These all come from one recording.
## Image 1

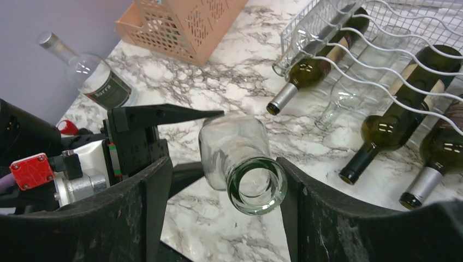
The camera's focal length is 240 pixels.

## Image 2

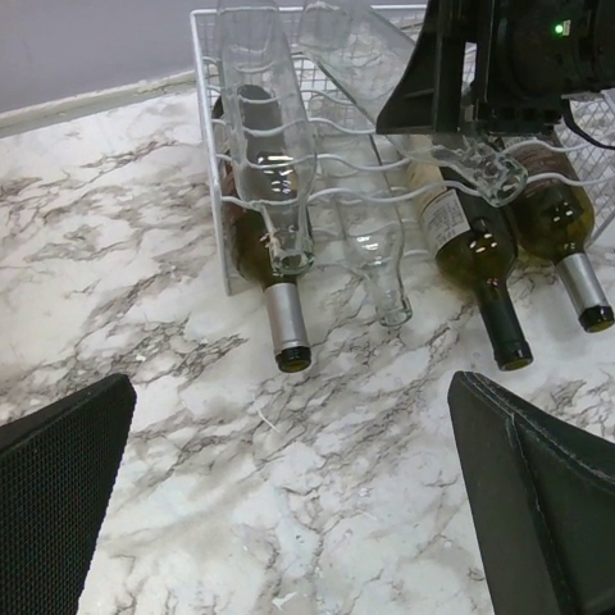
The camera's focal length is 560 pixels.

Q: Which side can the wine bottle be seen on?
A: Right.
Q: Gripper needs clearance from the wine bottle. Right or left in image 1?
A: Left.
